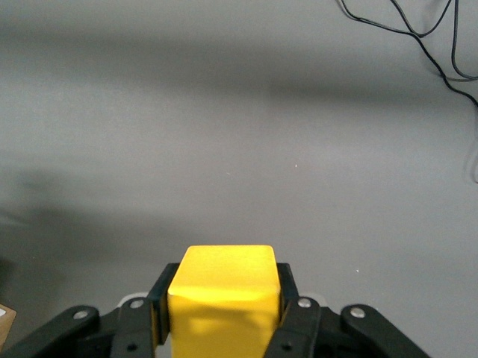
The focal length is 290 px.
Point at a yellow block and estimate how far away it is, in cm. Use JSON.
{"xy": [225, 289], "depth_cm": 12.5}
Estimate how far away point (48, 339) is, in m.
0.093
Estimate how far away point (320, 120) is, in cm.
52.8
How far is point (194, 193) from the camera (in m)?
0.556
